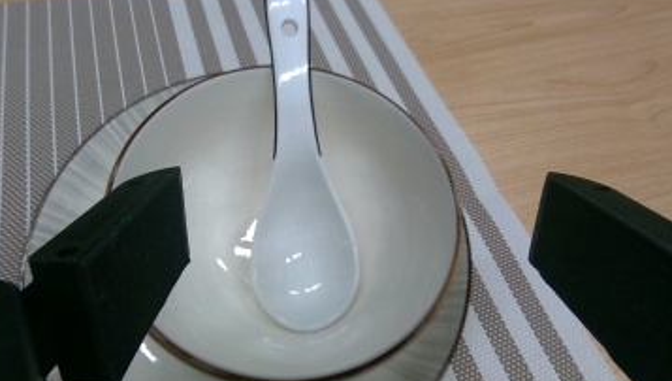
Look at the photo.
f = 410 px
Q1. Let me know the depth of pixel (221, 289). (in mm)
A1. 174 millimetres.

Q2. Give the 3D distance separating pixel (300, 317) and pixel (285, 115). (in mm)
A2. 83 millimetres.

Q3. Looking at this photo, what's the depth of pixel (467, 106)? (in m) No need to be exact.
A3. 0.27 metres.

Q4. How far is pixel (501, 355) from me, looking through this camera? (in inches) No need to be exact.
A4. 8 inches.

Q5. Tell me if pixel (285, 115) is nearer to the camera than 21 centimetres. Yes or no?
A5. Yes.

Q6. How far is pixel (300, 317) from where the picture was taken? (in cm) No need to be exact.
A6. 17 centimetres.

